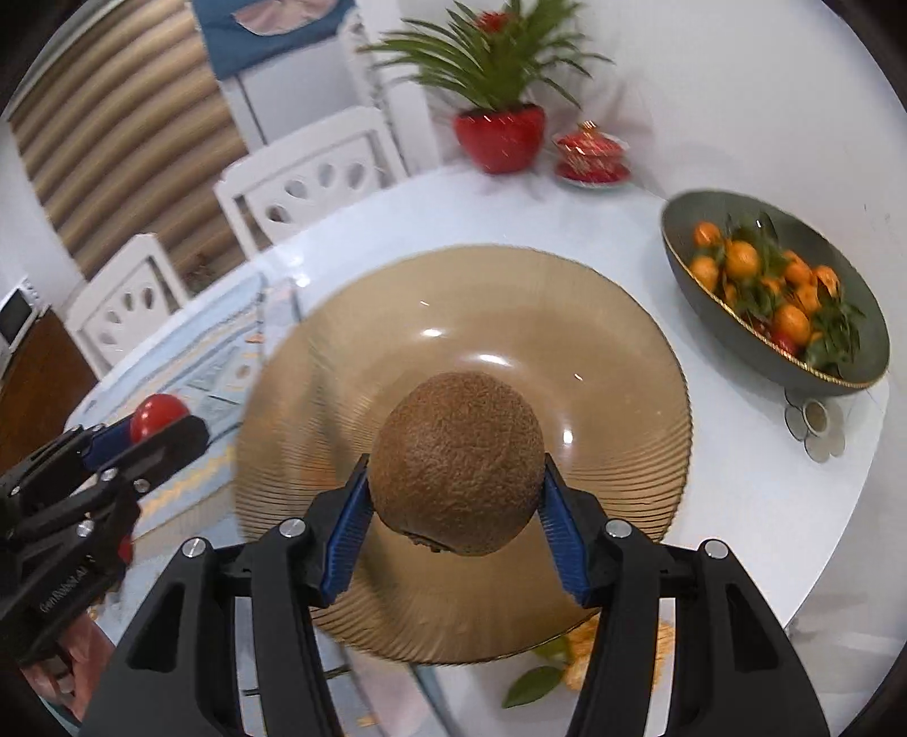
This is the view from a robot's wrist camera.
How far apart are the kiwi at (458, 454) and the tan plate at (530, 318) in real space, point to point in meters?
0.189 m
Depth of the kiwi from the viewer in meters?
0.088 m
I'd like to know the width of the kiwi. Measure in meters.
0.051 m
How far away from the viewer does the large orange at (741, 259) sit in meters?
0.210 m
